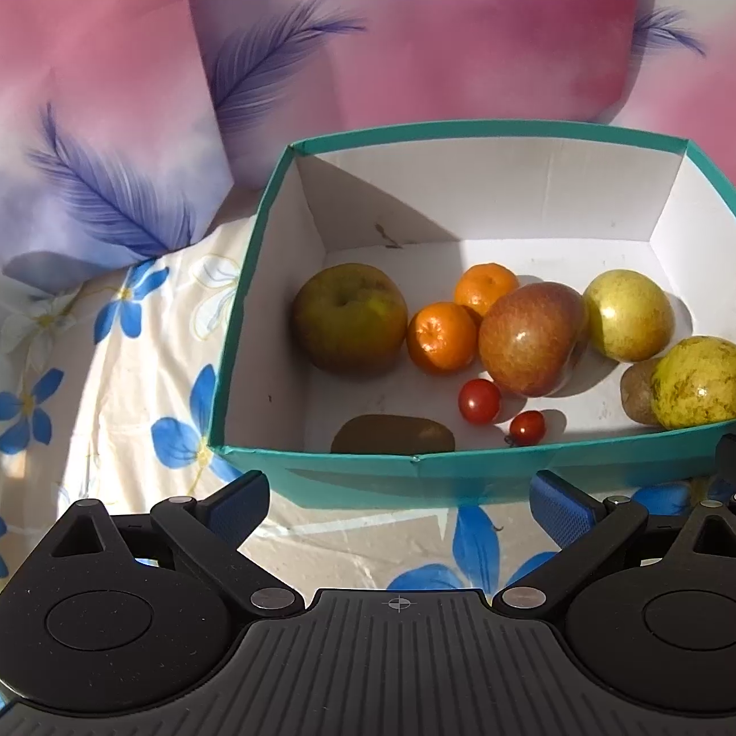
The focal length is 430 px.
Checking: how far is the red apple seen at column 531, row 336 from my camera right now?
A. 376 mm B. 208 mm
B
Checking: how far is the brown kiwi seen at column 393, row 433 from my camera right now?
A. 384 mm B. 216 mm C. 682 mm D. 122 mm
B
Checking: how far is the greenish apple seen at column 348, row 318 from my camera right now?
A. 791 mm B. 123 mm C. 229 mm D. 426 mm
C
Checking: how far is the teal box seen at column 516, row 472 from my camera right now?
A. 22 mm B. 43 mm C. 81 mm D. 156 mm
D
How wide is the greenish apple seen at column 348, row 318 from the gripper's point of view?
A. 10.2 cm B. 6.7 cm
B
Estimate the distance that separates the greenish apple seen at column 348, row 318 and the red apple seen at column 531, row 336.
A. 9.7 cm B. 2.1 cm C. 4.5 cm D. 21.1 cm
A
